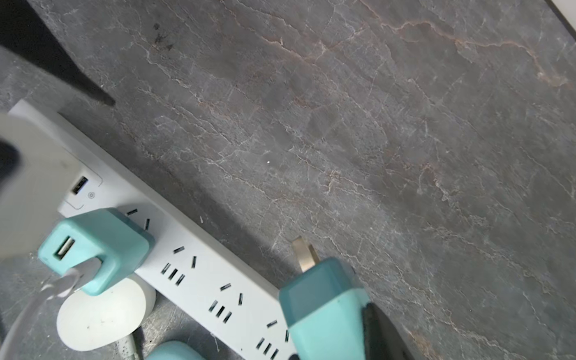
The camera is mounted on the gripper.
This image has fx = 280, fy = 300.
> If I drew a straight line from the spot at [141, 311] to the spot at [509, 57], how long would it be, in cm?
39.6 centimeters
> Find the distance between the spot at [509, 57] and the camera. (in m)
0.262 meters
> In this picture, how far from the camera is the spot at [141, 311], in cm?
21.1 centimeters
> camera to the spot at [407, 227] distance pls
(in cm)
25.6 centimeters
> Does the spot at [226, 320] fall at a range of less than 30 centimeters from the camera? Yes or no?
yes
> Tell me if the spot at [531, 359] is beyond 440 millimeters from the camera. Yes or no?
no
